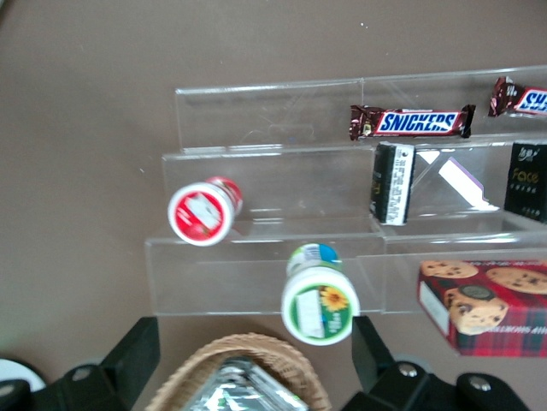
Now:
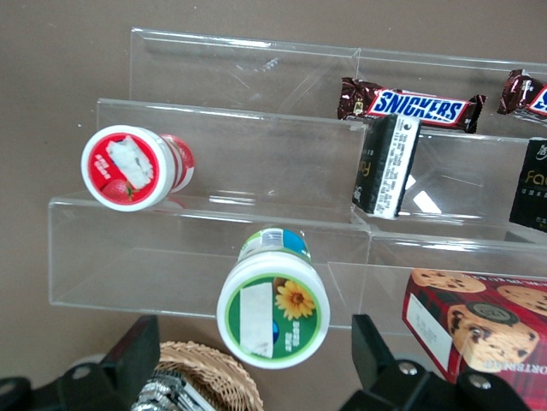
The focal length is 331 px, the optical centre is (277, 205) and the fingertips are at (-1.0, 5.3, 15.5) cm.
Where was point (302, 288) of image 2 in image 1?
[337, 290]
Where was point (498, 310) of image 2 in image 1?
[482, 290]
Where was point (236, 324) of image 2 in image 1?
[296, 318]
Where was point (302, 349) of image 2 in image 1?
[342, 331]
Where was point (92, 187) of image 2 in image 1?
[179, 232]
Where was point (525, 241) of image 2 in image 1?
[515, 228]
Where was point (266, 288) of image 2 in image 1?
[314, 293]
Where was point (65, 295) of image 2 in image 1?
[164, 308]
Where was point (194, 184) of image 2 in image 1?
[244, 211]
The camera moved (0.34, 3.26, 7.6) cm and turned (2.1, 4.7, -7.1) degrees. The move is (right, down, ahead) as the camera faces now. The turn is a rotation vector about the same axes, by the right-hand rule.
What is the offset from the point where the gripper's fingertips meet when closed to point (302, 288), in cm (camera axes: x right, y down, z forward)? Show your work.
In image 1: (337, 290)
Lens distortion: small
With the camera's turn undone = (337, 290) rotated by (-2.1, -4.7, 7.1) degrees = (298, 307)
Parallax in y = 307 - 288 = 19 px
Pixels from centre = 307 - 205 = 102 px
Depth = (focal length × move down - pixels from centre × move ahead) / parallax = (331 × 3.26 - 102 × 7.6) / 19 = (1079.06 - 775.2) / 19 = 303.86 / 19 = 16.0 cm
Right of the camera = (x - centre x) × depth / focal length = (302 - 277) × 16.0 / 331 = 1.2 cm
Down from the camera = (y - centre y) × depth / focal length = (288 - 205) × 16.0 / 331 = 4.0 cm
From the fingertips = (right, down, depth) - fingertips = (1.2, 4.0, 16.0) - (-1.0, 5.3, 15.5) = (2.2, -1.3, 0.5) cm
Between the fingers? maybe
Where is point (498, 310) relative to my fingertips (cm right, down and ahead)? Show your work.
In image 1: (482, 290)
Lens distortion: small
With the camera's turn undone = (482, 290) rotated by (-2.1, -4.7, 7.1) degrees = (436, 321)
Parallax in x = 436 - 498 = -62 px
Pixels from centre = 436 - 277 = 159 px
Depth = (focal length × move right - pixels from centre × move ahead) / parallax = (331 × 0.34 - 159 × 7.6) / (-62) = (112.54 - 1208.4) / (-62) = -1095.86 / (-62) = 17.7 cm
Right of the camera ≈ 12.0 cm
Down from the camera ≈ 5.7 cm
From the fingertips = (right, down, depth) - fingertips = (12.0, 5.7, 17.7) - (-1.0, 5.3, 15.5) = (13.0, 0.4, 2.2) cm
Between the fingers? no
